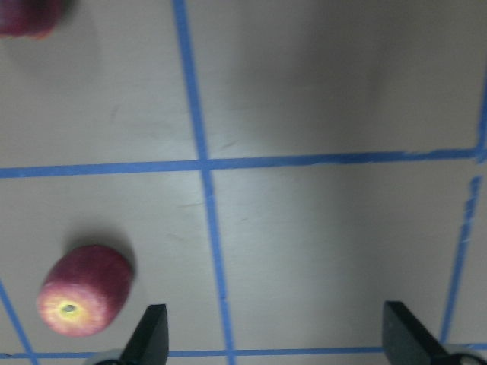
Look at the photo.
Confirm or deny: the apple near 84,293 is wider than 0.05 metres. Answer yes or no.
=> Yes
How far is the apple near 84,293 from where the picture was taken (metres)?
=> That's 0.306 metres.
